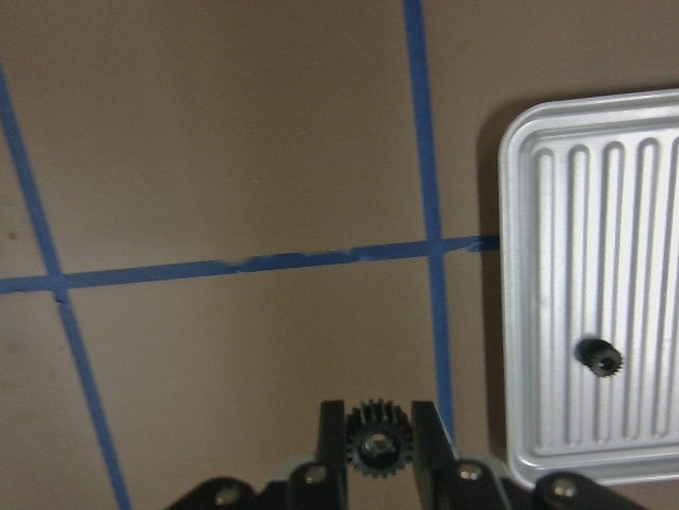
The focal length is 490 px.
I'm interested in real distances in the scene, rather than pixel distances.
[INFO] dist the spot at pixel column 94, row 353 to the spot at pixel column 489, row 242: 27 cm
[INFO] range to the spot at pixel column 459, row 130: 29 cm
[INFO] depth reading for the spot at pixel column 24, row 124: 29 cm
